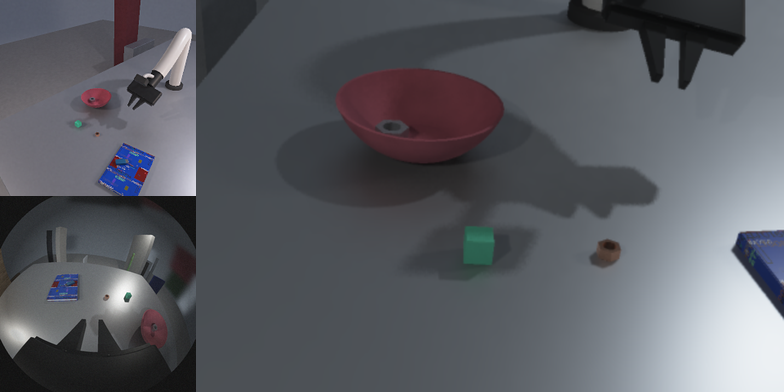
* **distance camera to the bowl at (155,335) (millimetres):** 146
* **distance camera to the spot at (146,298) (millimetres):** 294
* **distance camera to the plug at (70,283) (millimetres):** 250
